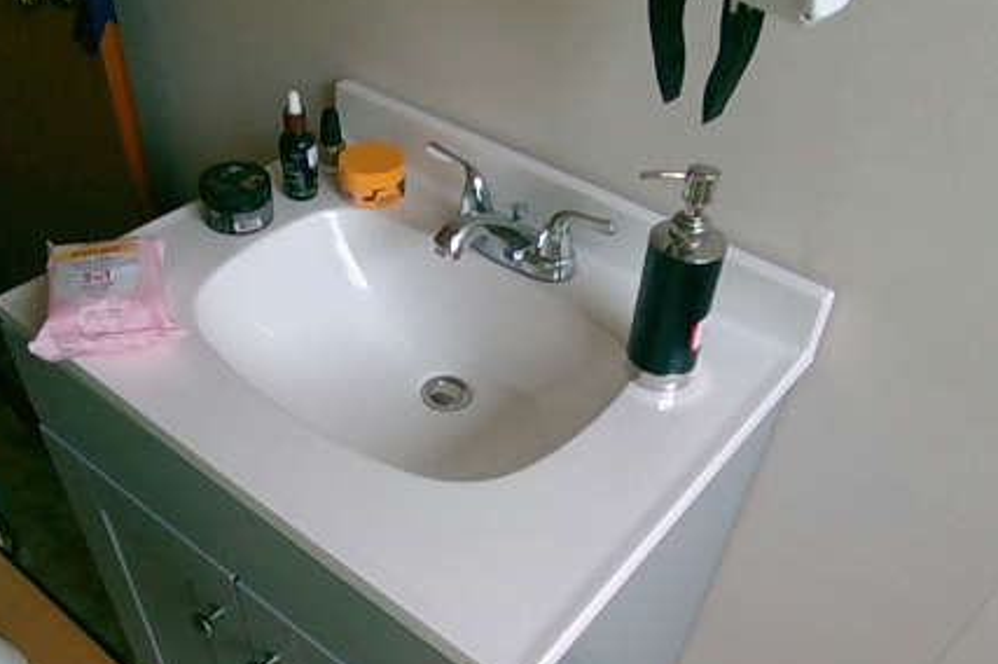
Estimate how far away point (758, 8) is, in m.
0.585
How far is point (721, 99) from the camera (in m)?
0.643
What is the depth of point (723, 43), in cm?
61.5
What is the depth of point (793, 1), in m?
0.548
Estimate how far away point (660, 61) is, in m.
0.670
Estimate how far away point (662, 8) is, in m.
0.644
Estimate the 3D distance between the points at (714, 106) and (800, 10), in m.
0.106
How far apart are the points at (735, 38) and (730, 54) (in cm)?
1.2
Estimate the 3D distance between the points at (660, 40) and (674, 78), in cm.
3.5
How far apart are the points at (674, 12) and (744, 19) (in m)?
0.068
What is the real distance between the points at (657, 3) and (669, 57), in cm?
3.9
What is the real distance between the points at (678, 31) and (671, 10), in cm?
2.1
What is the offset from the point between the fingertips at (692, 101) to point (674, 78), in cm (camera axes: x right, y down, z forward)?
-1.2, -2.0, 0.7
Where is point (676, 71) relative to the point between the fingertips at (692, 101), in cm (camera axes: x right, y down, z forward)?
-1.1, -2.4, 0.4
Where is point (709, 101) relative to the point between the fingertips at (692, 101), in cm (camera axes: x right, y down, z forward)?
0.4, 1.0, -2.9
